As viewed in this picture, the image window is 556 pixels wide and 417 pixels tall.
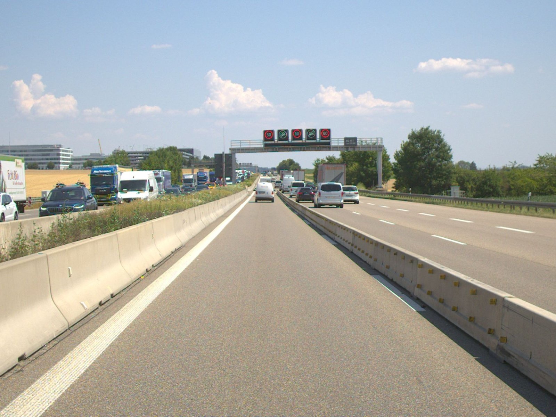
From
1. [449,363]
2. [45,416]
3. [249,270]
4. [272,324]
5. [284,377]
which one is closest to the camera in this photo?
[45,416]

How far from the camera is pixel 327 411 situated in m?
8.10

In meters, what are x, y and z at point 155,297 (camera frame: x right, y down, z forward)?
(-1.67, 1.21, 16.20)

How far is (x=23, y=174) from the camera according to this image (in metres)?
65.7

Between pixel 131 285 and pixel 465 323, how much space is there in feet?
19.4

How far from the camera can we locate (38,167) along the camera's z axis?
7030 cm

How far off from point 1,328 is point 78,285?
3.92 meters

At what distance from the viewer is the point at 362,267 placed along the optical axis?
2271 centimetres

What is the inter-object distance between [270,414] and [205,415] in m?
0.44

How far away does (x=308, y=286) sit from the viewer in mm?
18174

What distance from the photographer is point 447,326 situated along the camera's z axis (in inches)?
515

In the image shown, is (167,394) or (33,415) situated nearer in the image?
(33,415)

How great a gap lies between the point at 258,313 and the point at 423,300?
8.99 feet

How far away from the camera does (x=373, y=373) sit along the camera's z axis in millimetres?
9708

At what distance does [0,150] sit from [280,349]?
53.0 m

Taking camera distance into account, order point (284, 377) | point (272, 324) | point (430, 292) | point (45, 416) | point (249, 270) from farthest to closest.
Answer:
point (249, 270) → point (430, 292) → point (272, 324) → point (284, 377) → point (45, 416)

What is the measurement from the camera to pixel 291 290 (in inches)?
690

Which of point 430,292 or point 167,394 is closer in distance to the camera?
point 167,394

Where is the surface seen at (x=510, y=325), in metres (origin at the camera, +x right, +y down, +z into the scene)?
(2.07, 1.03, 10.59)

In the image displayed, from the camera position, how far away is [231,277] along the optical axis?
19.9 meters

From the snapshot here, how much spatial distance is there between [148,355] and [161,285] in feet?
24.6

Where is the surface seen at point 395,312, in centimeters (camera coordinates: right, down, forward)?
(143, 126, 1450)

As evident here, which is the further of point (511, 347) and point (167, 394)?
point (511, 347)
